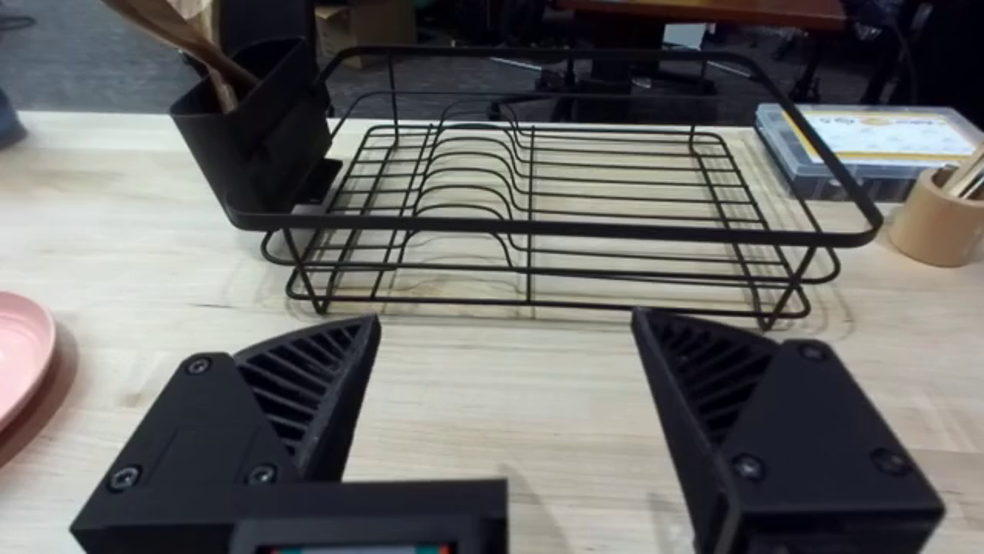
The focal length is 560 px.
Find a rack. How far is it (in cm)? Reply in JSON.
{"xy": [531, 251], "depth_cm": 46.2}
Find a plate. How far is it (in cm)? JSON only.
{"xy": [25, 317], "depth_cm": 39.3}
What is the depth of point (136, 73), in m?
2.819
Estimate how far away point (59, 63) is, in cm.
291.2
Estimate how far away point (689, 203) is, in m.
0.516
